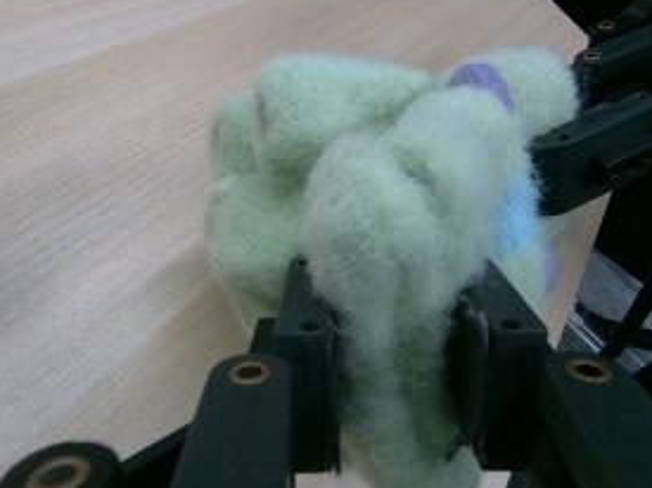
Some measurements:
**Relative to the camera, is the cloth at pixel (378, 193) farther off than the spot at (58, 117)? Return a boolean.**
False

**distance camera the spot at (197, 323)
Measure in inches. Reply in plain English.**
Measured from the camera, the spot at (197, 323) is 5.5 inches away.

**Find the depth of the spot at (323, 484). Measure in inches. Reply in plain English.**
The range from the camera to the spot at (323, 484) is 5.3 inches.

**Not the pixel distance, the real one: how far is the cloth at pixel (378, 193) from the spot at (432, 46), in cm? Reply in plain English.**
Measured in 3D, the distance from the cloth at pixel (378, 193) to the spot at (432, 46) is 22.5 centimetres.

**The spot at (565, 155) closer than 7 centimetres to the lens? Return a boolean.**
False

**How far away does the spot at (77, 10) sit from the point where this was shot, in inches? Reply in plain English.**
The spot at (77, 10) appears at a camera distance of 6.8 inches.

